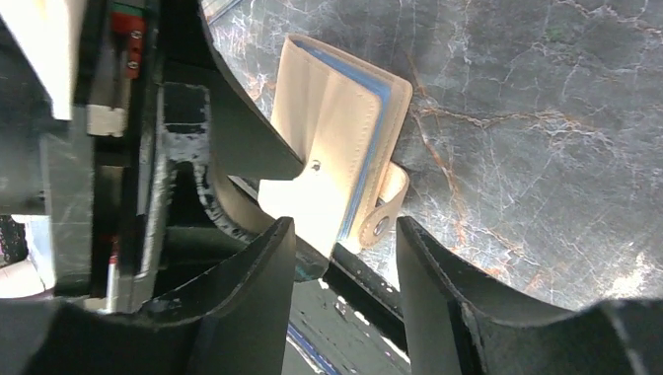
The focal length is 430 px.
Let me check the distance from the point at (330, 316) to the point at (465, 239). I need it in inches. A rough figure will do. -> approximately 5 in
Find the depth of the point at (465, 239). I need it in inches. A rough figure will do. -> approximately 8 in
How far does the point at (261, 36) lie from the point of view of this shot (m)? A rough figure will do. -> approximately 0.26 m
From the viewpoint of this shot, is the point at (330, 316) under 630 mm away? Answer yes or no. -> yes
